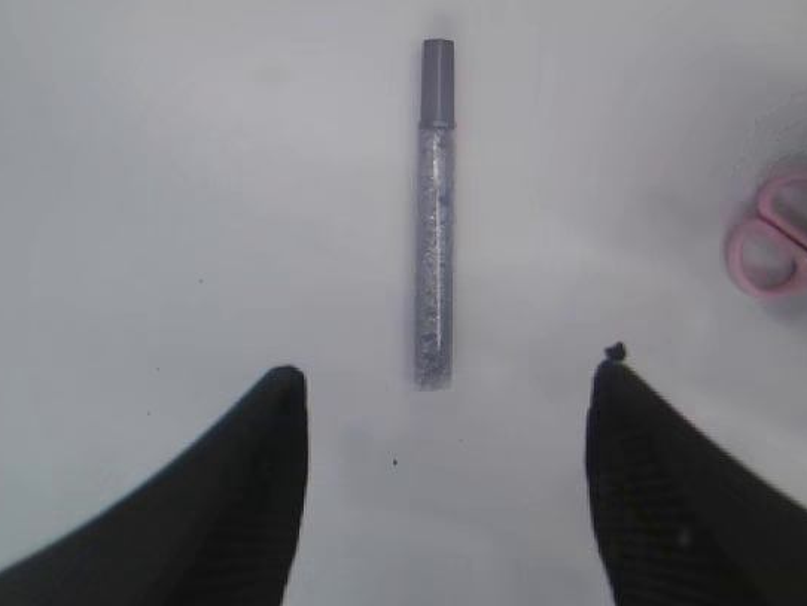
will need to grip the silver glitter pen, how wide is it
(in mm) A rough figure will do. Answer: 14
Along whichever side is longest, how long is the silver glitter pen? (in mm) A rough figure will do. Answer: 128
Guess how far the silver glitter pen is from the lens. (in mm) A rough figure will do. Answer: 265
